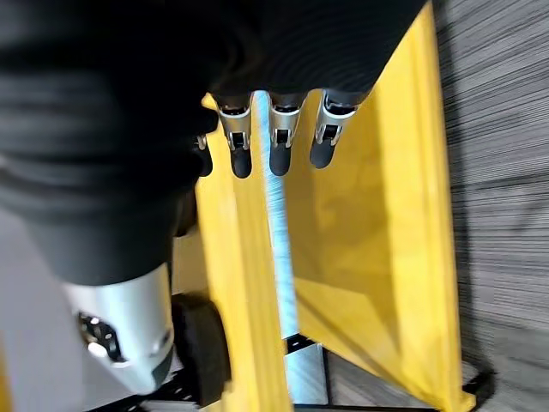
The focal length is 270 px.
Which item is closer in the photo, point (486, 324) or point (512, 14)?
point (512, 14)

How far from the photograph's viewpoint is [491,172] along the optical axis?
51.3 centimetres

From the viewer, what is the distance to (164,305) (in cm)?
7.9

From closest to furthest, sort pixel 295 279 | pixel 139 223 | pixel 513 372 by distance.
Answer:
pixel 139 223 → pixel 513 372 → pixel 295 279

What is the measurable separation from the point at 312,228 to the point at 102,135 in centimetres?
67.3

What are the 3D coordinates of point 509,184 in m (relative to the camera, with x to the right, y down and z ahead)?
(0.453, -0.066, 0.495)

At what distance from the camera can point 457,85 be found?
536 millimetres

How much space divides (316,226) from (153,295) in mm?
638

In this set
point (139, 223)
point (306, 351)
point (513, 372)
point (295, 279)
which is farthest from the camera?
point (306, 351)

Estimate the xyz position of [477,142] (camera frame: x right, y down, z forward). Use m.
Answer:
(0.419, -0.150, 0.526)

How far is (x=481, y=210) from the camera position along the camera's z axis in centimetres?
53.9

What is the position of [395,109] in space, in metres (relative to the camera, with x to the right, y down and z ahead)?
(0.231, -0.192, 0.470)

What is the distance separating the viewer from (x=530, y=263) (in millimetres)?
486

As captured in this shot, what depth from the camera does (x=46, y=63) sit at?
0.04m

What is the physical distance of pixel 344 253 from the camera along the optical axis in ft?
2.03

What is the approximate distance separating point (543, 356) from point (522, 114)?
0.44m

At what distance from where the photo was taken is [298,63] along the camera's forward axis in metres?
0.07

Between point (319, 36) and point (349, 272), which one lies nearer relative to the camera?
point (319, 36)

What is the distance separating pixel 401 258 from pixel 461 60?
40.5 centimetres

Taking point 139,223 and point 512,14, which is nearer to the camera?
point 139,223

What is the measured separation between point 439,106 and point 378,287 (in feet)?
1.14

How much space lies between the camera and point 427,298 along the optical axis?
0.47 m

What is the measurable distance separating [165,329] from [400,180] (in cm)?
49.5
